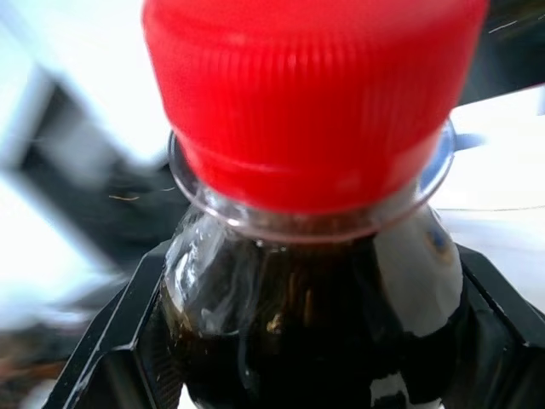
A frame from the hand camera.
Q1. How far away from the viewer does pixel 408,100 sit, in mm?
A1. 53

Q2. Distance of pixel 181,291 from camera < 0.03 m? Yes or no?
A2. no

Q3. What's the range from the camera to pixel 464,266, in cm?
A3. 7.2

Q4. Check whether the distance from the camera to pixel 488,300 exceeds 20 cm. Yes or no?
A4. no

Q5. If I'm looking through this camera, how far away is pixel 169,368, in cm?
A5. 6.7

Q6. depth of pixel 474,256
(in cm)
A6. 7.5

